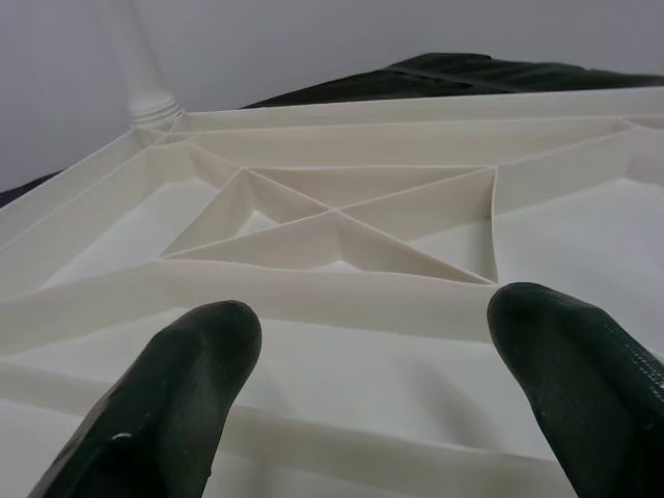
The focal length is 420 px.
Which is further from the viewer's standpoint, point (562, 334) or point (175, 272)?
point (175, 272)

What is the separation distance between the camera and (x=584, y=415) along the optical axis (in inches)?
2.72

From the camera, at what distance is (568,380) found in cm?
7.3

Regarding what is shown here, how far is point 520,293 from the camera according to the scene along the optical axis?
92mm

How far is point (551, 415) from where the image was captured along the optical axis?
78 mm

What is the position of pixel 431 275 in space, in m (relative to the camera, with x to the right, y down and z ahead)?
(0.038, 0.010, 0.170)

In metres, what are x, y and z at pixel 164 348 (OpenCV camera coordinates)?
(-0.030, 0.017, 0.073)

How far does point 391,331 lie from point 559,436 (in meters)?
0.090

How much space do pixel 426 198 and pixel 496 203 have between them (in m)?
0.036

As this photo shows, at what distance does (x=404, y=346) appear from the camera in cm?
15.7

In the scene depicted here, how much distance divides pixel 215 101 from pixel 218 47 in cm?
6.3

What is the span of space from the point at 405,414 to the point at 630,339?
0.253ft

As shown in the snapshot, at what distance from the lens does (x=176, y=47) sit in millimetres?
464

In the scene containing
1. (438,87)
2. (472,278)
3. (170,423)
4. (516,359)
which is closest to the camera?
(170,423)

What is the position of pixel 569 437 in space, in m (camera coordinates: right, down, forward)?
(0.041, 0.033, 0.073)

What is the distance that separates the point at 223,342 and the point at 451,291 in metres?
0.090

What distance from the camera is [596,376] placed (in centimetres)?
6.6

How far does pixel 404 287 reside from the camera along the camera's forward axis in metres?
0.155

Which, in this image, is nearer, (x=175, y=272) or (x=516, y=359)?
(x=516, y=359)

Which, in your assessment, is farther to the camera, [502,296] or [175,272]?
[175,272]

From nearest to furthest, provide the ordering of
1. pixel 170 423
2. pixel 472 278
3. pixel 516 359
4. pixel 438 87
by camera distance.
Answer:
1. pixel 170 423
2. pixel 516 359
3. pixel 472 278
4. pixel 438 87

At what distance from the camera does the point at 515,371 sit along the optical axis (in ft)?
0.300

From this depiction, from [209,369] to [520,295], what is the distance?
66mm
